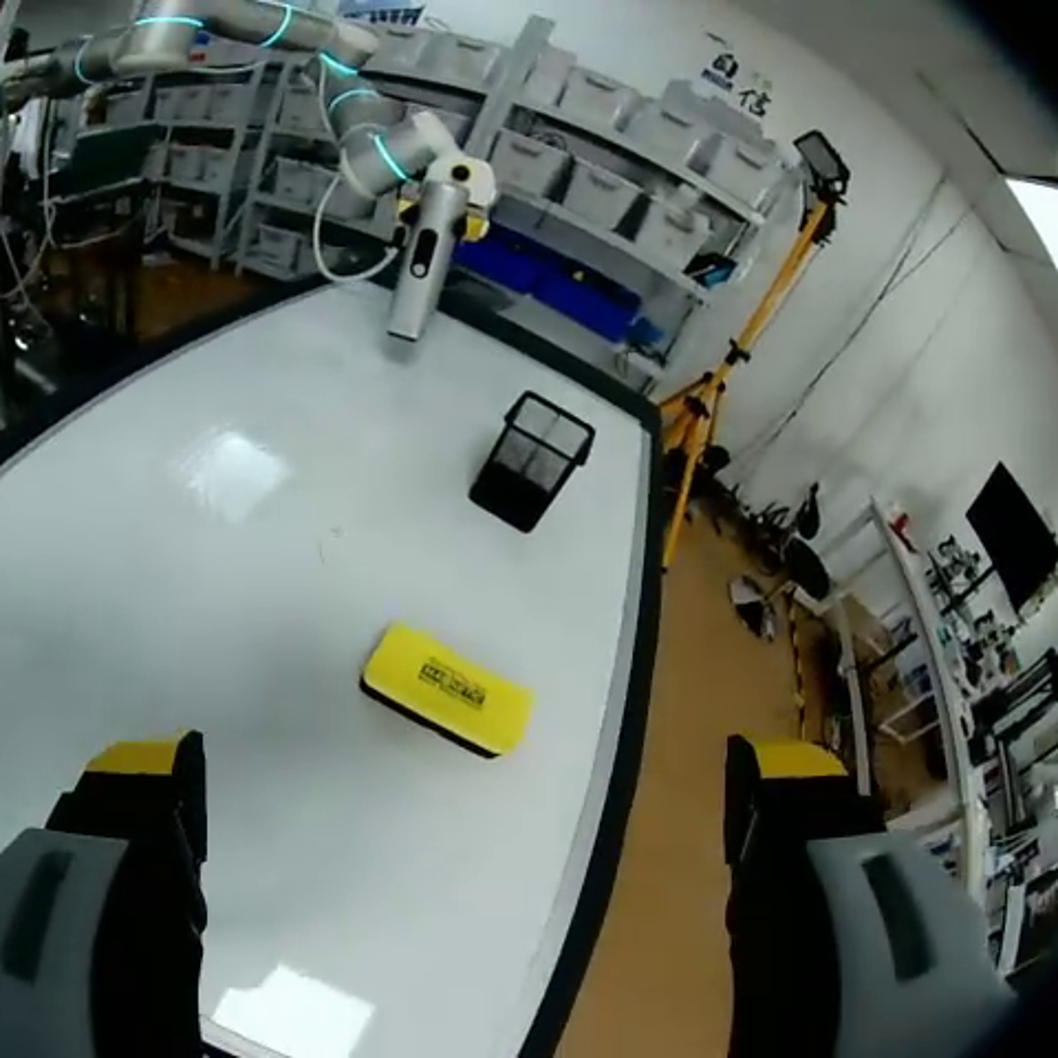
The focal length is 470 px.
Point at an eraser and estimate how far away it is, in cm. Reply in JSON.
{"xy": [441, 684], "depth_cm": 29.2}
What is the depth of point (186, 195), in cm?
201.3
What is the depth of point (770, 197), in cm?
115.2
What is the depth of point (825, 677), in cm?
180.3
